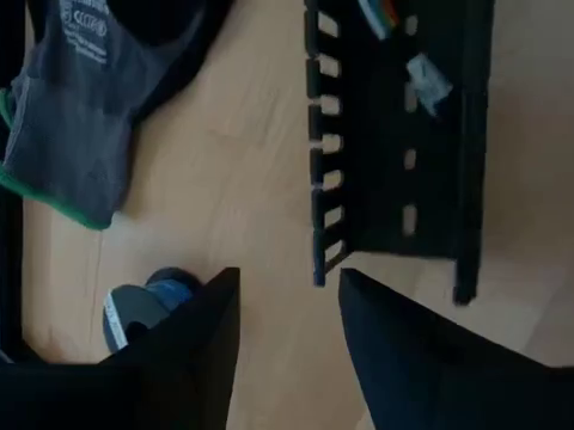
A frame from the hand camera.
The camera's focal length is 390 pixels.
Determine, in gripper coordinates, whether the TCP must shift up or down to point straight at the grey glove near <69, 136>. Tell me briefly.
Go up.

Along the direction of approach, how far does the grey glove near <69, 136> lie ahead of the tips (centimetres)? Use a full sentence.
Along the tool axis, the grey glove near <69, 136> sits beyond the tool tip by 13.9 cm.

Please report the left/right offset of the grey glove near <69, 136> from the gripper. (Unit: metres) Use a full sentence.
For the fingers to line up with the grey glove near <69, 136>, the hand should shift 0.125 m left.

